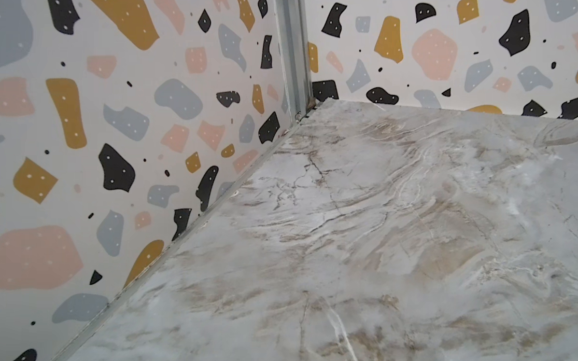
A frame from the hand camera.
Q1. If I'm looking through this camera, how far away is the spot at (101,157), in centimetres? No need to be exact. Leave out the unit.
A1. 30

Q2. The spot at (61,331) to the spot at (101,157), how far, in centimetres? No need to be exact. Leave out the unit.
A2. 14

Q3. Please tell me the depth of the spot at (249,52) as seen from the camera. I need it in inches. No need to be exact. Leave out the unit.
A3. 18

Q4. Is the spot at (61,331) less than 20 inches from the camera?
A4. yes

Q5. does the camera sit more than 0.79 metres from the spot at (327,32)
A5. no

